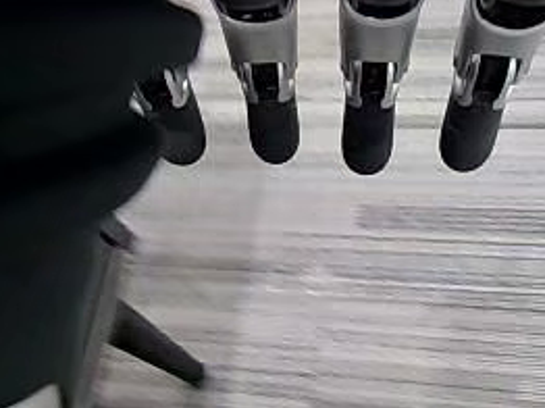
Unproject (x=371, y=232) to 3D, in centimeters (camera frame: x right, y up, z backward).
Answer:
(10.3, -2.9, -68.1)

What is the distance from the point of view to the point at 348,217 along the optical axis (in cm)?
69.8

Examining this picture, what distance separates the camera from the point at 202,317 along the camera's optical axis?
0.683 metres

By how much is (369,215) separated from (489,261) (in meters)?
0.135

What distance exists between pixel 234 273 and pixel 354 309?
0.140 meters

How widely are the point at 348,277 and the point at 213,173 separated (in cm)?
21.5

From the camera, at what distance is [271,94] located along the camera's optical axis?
17.9 cm

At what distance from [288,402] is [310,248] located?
166 millimetres

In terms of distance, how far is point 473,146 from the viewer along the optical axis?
0.173m

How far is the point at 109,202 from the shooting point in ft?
0.225

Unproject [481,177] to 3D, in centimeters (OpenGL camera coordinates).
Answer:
(21.6, 2.7, -67.7)

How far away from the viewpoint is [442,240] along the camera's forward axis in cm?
65.4

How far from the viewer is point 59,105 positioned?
0.059 meters

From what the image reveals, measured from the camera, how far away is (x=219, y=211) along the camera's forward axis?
747mm

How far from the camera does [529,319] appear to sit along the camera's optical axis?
58.7 cm

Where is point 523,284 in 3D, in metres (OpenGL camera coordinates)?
(0.239, -0.075, -0.607)

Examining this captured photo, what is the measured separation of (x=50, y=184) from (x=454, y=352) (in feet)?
1.904

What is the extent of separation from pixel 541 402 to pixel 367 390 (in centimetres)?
15.7

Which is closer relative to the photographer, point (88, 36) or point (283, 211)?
point (88, 36)

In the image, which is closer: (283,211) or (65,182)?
(65,182)
